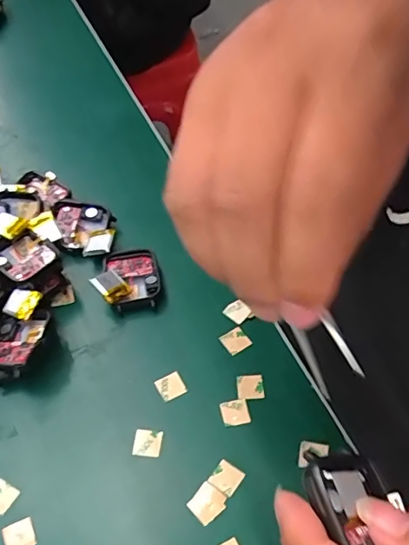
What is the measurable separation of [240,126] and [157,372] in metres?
0.18

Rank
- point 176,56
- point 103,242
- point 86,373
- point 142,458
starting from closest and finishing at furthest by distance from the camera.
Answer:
1. point 142,458
2. point 86,373
3. point 103,242
4. point 176,56

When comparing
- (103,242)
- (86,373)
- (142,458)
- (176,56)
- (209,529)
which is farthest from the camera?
(176,56)

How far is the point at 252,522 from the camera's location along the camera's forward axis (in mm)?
239

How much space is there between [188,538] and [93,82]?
0.45m

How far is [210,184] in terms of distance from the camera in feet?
0.54

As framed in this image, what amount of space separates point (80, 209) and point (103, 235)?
0.04 meters

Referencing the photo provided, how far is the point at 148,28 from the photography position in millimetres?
970

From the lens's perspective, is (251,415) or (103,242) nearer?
(251,415)

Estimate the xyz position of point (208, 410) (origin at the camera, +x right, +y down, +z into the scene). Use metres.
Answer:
(0.002, 0.082, 0.281)

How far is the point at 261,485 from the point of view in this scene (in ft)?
0.82

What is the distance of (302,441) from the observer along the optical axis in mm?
268

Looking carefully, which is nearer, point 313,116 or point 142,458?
point 313,116

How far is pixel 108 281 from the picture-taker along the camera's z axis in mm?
319

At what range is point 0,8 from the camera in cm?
55.7

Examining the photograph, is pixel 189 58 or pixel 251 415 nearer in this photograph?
pixel 251 415

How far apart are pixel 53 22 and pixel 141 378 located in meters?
0.47

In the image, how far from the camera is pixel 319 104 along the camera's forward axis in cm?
15.0

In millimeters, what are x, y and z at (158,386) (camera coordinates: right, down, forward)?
(-28, 70, 290)

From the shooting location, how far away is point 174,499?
24.7 cm

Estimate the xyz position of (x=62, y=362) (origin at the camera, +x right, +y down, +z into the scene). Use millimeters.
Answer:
(-91, 58, 302)

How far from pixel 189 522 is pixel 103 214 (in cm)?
22.3

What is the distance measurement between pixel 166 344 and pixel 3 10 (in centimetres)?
44.1
